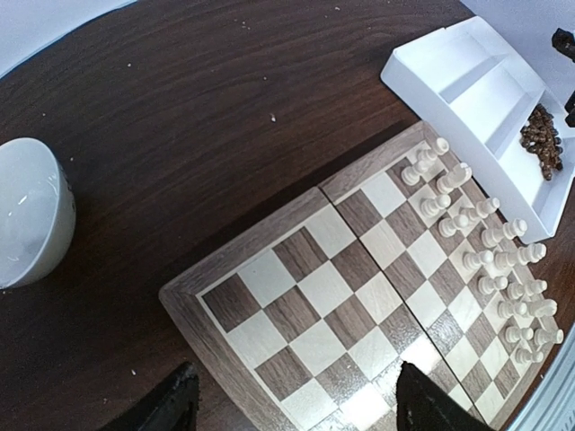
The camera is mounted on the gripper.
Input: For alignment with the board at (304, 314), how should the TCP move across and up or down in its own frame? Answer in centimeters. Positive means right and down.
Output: [+0.4, +5.5]
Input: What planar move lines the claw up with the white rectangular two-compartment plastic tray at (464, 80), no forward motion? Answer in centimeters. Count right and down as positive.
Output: [+22.7, -12.7]
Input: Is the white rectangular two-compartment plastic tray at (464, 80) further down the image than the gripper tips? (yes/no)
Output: no
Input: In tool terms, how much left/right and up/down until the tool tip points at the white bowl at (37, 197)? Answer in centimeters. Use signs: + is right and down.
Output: [-22.5, -2.7]
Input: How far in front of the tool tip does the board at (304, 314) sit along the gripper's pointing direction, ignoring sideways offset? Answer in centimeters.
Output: 9.7
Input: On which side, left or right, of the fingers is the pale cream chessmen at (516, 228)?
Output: right
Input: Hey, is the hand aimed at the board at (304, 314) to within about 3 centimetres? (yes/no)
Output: no
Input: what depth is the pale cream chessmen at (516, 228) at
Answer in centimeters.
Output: 20.4
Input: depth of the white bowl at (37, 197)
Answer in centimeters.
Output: 19.5
